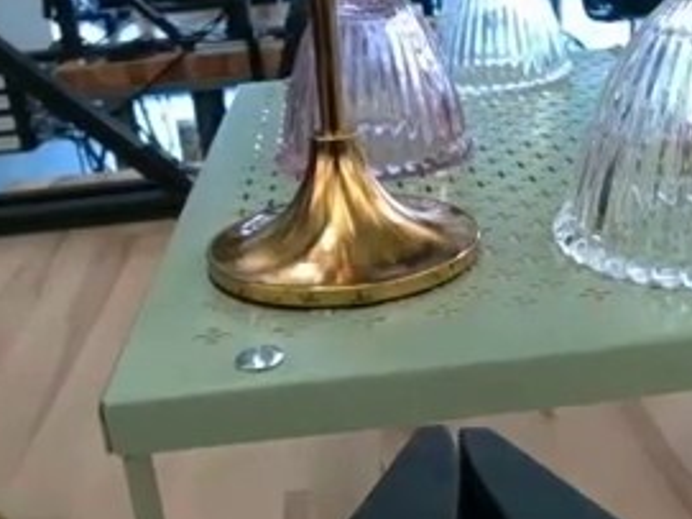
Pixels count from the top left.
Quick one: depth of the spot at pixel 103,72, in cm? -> 169.7
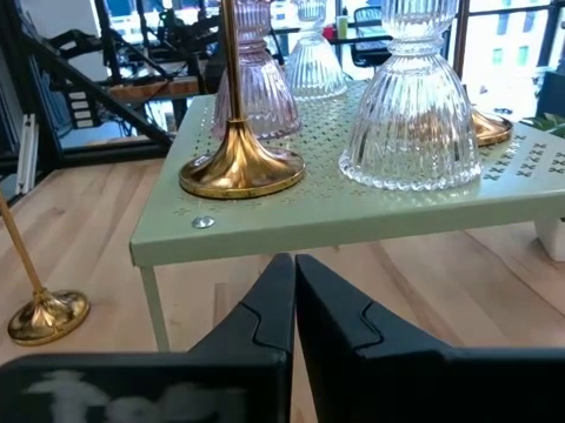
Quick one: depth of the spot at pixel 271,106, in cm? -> 26.1
